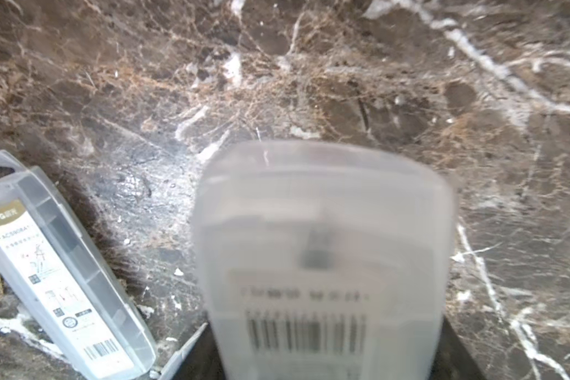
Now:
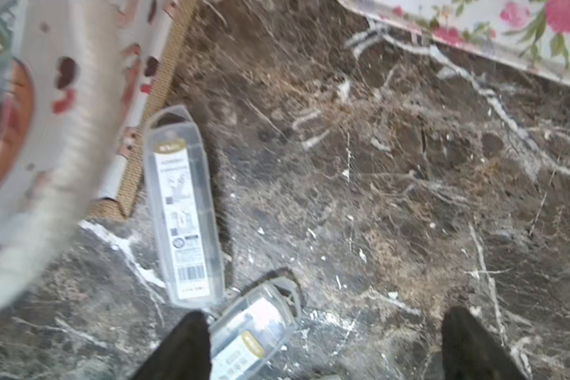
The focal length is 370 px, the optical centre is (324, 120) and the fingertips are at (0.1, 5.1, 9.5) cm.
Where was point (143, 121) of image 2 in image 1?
out of view
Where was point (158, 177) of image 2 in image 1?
[5, 256]
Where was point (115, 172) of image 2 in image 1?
out of view
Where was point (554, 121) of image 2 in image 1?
[546, 43]
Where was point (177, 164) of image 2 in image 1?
[24, 234]
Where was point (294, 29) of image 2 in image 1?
out of view
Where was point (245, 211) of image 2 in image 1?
[150, 255]
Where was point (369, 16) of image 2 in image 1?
out of view
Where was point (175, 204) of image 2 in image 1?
[44, 281]
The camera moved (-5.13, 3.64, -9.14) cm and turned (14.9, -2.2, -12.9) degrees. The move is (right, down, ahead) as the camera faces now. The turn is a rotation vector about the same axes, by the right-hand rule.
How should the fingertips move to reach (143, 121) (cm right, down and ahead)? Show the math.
Match in image 1: out of view, so can't triangulate
Estimated depth ≈ 28.2 cm
Right of the camera = (x - centre x) * depth / focal length = (143 - 324) * 28.2 / 370 = -13.8 cm
Down from the camera = (y - centre y) * depth / focal length = (121 - 120) * 28.2 / 370 = 0.1 cm
Offset = (right, down, depth) - fingertips = (-13.8, 0.1, 28.2) - (0.1, 5.1, 9.5) = (-13.9, -5.0, 18.7) cm
Would the fingertips close on that exact spot? no
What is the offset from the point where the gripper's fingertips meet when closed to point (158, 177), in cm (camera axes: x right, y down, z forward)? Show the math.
Match in image 1: (5, 256)
Lens distortion: small
With the camera's turn undone = (5, 256) rotated by (-14.9, 2.2, 12.9) degrees = (-39, 287)
Disparity in x = -39 - 158 = -197 px
Pixels from centre = -39 - 324 = -363 px
Depth = (focal length * move right - pixels from centre * move ahead) / disparity = (370 * (-5.13) - (-363) * (-9.14)) / (-197) = (-1898.1 - 3317.82) / (-197) = -5215.92 / (-197) = 26.5 cm
Right of the camera ≈ -12.0 cm
Down from the camera ≈ 3.8 cm
Offset = (right, down, depth) - fingertips = (-12.0, 3.8, 26.5) - (0.1, 5.1, 9.5) = (-12.1, -1.3, 17.0) cm
Would the fingertips close on that exact spot? no
